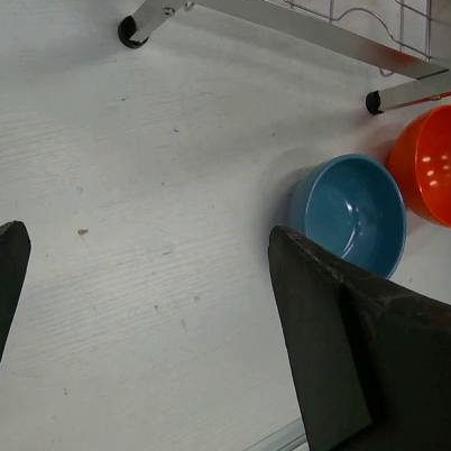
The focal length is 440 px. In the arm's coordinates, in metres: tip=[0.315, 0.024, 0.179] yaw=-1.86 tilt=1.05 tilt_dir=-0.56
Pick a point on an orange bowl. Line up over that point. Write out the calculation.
Orange bowl: pixel (433, 162)
Where the gripper would land: (53, 232)
Offset right in the picture ≈ 0.368 m
Offset up in the picture ≈ 0.071 m
Picture right, in the arm's axes = (cos(yaw), sin(yaw)) = (cos(-1.86), sin(-1.86)) = (-0.285, -0.958)
Picture up, in the arm's axes = (-sin(yaw), cos(yaw)) = (0.958, -0.285)
Move = offset right × picture right + offset up × picture up = 0.368 × (-0.285, -0.958) + 0.071 × (0.958, -0.285) = (-0.037, -0.373) m
Goal = tip + move = (0.315, 0.024) + (-0.037, -0.373) = (0.278, -0.349) m
Distance to move = √((-0.037)² + (-0.373)²) = 0.375 m
Lined up before moving (within 0.02 m)? 0.375 ≥ 0.02, so no
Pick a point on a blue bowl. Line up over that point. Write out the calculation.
Blue bowl: pixel (348, 206)
Where the gripper would land: (53, 232)
Offset right in the picture ≈ 0.264 m
Offset up in the picture ≈ 0.023 m
Picture right, in the arm's axes = (cos(yaw), sin(yaw)) = (cos(-1.86), sin(-1.86)) = (-0.285, -0.958)
Picture up, in the arm's axes = (-sin(yaw), cos(yaw)) = (0.958, -0.285)
Move = offset right × picture right + offset up × picture up = 0.264 × (-0.285, -0.958) + 0.023 × (0.958, -0.285) = (-0.053, -0.259) m
Goal = tip + move = (0.315, 0.024) + (-0.053, -0.259) = (0.262, -0.235) m
Distance to move = √((-0.053)² + (-0.259)²) = 0.264 m
Lined up before moving (within 0.02 m)? 0.264 ≥ 0.02, so no
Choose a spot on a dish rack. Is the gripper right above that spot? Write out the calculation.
Dish rack: pixel (403, 30)
Where the gripper would land: (53, 232)
Offset right in the picture ≈ 0.354 m
Offset up in the picture ≈ 0.211 m
Picture right, in the arm's axes = (cos(yaw), sin(yaw)) = (cos(-1.86), sin(-1.86)) = (-0.285, -0.958)
Picture up, in the arm's axes = (-sin(yaw), cos(yaw)) = (0.958, -0.285)
Move = offset right × picture right + offset up × picture up = 0.354 × (-0.285, -0.958) + 0.211 × (0.958, -0.285) = (0.101, -0.399) m
Goal = tip + move = (0.315, 0.024) + (0.101, -0.399) = (0.416, -0.375) m
Distance to move = √(0.101² + (-0.399)²) = 0.412 m
Lined up (within 0.02 m)? 0.412 ≥ 0.02, so no
